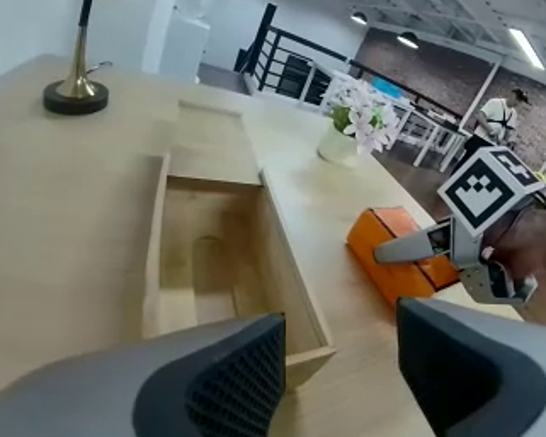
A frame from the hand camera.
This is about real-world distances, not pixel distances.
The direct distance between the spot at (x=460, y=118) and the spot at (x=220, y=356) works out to 524 cm.
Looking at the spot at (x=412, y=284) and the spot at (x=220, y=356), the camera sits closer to the spot at (x=220, y=356).
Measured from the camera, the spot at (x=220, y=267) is 29 cm away.
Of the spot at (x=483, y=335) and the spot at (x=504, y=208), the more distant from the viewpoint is the spot at (x=504, y=208).
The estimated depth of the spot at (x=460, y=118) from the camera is 362 cm.
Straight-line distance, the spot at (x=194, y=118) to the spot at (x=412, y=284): 39 cm.
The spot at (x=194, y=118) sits 39 cm from the camera.
